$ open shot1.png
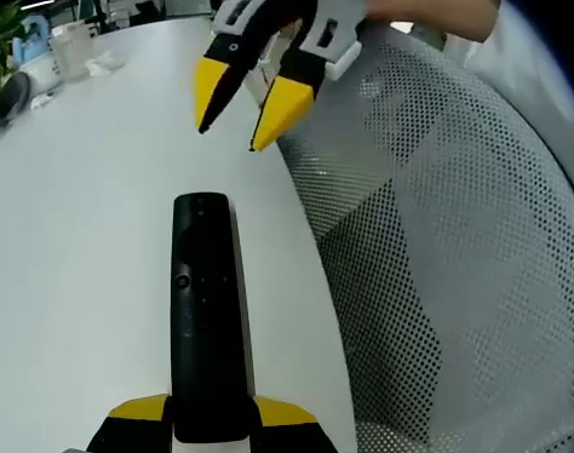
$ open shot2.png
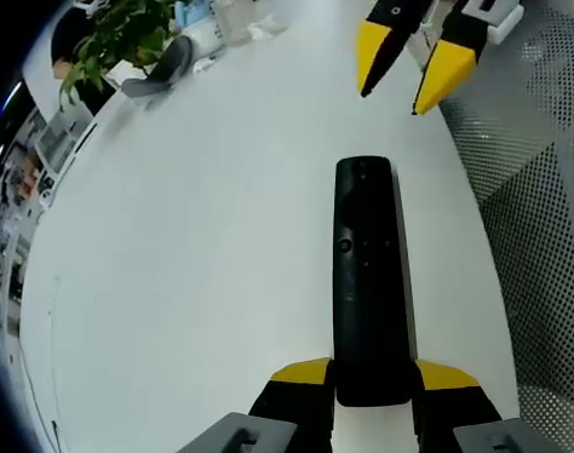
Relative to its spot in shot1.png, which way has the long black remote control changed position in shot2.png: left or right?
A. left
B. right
B. right
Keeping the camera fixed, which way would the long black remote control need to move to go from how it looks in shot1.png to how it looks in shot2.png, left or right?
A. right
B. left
A. right
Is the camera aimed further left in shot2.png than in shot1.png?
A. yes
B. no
A. yes
